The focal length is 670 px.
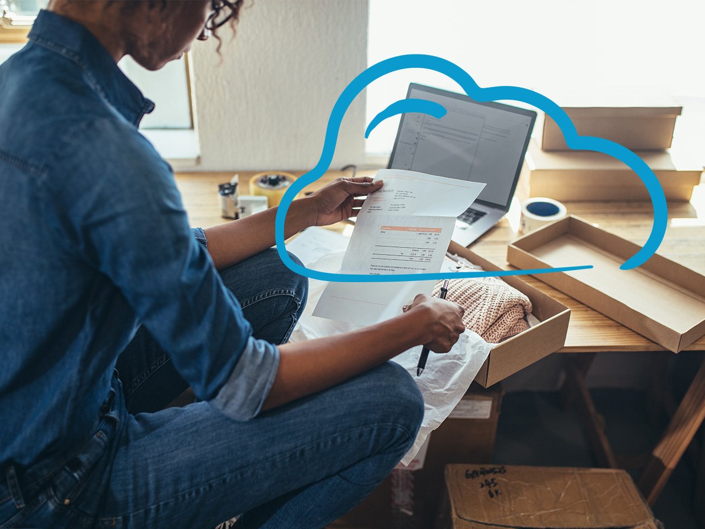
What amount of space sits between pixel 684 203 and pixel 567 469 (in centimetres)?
82

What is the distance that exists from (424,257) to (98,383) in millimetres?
544

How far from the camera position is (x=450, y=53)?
1933 mm

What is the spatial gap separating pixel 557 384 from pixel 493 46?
3.30ft

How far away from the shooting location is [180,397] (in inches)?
67.8

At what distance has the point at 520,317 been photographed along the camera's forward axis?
1268 millimetres

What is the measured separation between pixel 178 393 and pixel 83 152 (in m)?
0.62

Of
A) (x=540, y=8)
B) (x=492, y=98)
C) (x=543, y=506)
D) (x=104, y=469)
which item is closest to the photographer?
(x=104, y=469)

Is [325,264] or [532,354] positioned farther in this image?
[325,264]

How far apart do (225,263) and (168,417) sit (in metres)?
0.35

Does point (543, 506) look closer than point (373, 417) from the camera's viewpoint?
No

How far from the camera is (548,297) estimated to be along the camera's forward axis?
1.26 m

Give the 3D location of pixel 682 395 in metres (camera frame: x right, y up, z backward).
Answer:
(0.93, -0.37, -1.90)

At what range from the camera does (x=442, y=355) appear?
3.93 feet

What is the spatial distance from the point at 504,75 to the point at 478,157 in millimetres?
500

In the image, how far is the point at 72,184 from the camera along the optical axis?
71cm

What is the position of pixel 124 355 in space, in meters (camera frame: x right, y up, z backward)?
(-0.39, -0.15, -1.13)

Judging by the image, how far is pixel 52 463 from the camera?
856 mm

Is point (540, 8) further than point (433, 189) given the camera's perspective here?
Yes

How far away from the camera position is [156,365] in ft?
3.77

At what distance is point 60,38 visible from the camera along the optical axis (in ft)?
2.53

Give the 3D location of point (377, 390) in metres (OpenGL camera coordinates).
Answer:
(0.04, -0.18, -0.96)

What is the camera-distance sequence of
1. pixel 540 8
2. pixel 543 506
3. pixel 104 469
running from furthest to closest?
pixel 540 8
pixel 543 506
pixel 104 469
